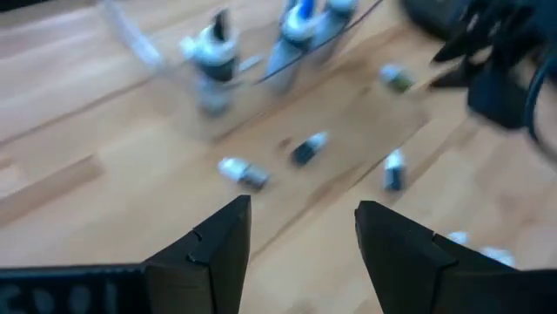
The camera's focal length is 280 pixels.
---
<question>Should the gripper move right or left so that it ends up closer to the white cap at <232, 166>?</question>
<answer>Left</answer>
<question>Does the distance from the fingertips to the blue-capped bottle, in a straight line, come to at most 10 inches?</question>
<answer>Yes</answer>
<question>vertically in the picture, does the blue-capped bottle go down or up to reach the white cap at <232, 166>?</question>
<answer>Down</answer>
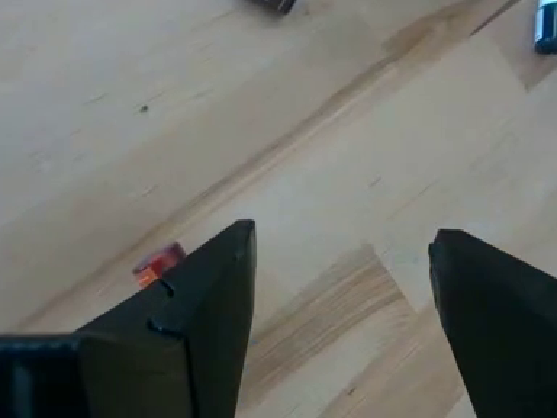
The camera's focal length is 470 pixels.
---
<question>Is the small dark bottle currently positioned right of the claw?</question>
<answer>Yes</answer>
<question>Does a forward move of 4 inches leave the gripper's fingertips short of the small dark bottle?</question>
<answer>Yes</answer>
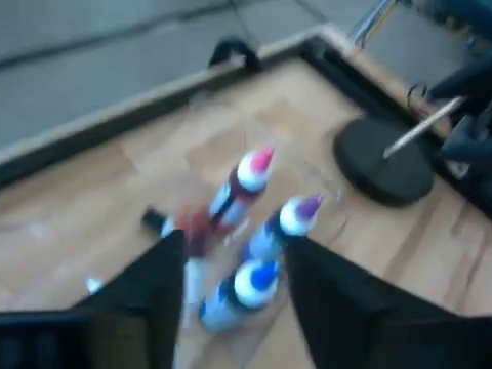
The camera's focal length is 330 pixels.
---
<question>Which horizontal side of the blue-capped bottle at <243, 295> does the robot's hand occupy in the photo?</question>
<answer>Left</answer>
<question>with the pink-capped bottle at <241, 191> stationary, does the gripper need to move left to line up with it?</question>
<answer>No</answer>
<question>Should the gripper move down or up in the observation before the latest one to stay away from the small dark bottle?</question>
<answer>Down</answer>
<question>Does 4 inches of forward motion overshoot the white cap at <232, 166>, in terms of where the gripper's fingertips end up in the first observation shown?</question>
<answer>No</answer>
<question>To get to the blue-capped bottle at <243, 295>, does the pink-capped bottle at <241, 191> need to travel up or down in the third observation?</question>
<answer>Down</answer>
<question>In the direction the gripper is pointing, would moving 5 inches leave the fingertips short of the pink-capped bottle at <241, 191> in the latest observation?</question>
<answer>Yes</answer>
